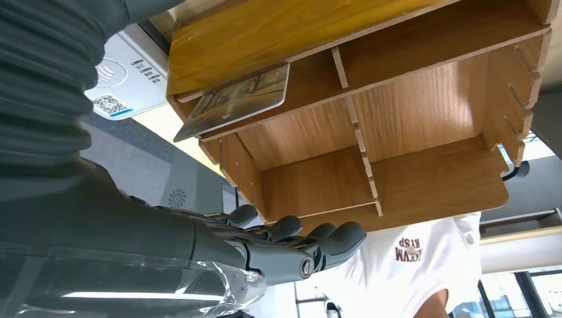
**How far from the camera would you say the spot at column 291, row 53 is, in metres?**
0.157 metres

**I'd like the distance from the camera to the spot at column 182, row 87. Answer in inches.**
7.1 inches

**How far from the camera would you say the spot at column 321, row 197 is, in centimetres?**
26.0 centimetres

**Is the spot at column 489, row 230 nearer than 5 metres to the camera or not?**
yes

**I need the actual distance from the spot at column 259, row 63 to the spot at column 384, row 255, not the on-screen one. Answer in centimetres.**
76.2 centimetres

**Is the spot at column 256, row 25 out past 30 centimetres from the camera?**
no

